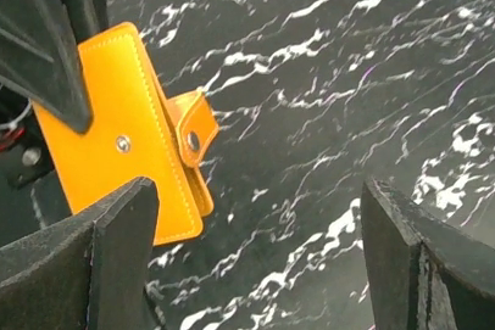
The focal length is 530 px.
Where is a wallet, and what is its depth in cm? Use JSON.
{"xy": [148, 138], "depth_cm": 24.8}
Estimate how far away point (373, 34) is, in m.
0.560
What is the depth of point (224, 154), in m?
0.531
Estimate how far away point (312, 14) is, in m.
0.588
